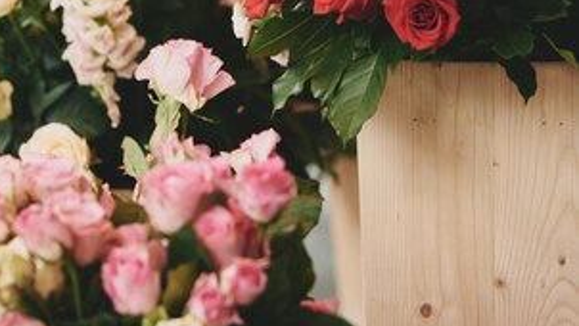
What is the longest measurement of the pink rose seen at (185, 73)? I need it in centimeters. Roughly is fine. Best guess, 6 centimeters.
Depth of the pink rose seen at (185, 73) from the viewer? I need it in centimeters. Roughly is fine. Close to 184 centimeters.
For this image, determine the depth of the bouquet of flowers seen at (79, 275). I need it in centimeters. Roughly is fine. Estimated at 169 centimeters.
